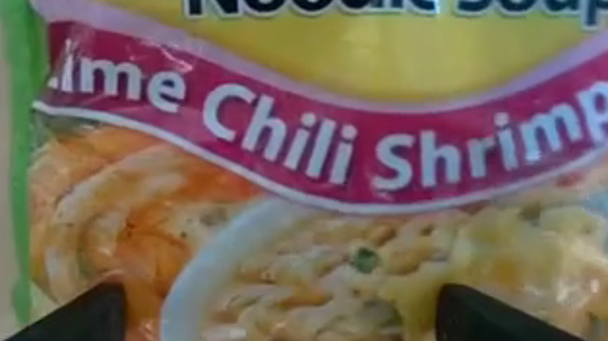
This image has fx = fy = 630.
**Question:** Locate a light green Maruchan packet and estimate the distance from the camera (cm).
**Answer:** <370, 95>, 11 cm

